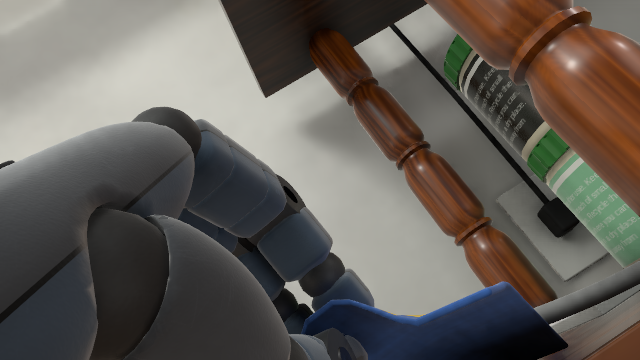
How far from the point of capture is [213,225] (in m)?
0.14

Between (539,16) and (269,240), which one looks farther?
(539,16)

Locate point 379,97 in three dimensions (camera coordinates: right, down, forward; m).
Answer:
(0.062, -0.086, 0.506)

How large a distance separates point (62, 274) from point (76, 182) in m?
0.02

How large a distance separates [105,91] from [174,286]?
746 millimetres

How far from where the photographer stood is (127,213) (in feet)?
0.24

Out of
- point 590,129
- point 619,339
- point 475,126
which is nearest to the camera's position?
point 619,339

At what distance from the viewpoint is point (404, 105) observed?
0.65 meters

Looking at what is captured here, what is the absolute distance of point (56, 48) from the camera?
2.589 feet

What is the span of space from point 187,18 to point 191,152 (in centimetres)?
73.1

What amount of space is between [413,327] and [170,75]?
663 millimetres

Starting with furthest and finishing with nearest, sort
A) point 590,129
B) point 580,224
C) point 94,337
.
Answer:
point 580,224 > point 590,129 > point 94,337

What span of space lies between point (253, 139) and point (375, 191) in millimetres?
182

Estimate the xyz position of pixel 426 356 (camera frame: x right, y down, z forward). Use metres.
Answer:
(0.036, 0.059, 0.164)

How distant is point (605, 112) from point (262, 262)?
0.14 metres

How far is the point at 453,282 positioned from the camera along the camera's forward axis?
54.3 centimetres

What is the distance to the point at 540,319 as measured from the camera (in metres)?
0.16

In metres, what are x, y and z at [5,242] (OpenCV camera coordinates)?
(-0.036, 0.007, 0.055)

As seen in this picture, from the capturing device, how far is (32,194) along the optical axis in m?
0.06

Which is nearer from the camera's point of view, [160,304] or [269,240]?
[160,304]

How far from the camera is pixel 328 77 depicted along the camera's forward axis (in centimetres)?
54.7

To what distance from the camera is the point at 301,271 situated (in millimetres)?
142

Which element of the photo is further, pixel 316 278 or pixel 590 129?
pixel 590 129
